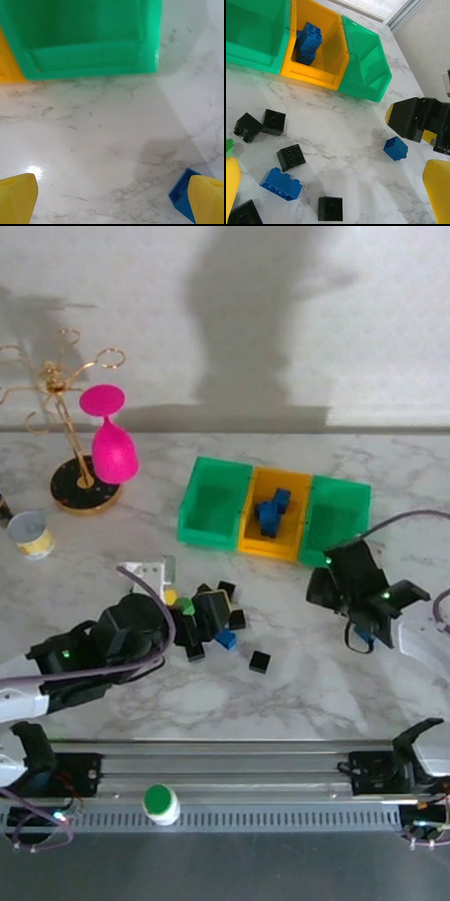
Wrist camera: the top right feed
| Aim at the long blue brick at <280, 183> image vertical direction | down |
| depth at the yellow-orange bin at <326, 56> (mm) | 430 |
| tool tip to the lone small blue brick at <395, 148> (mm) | 329 |
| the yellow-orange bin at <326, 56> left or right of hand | left |
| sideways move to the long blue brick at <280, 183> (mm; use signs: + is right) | -66 |
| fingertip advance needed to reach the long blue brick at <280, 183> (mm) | 87 |
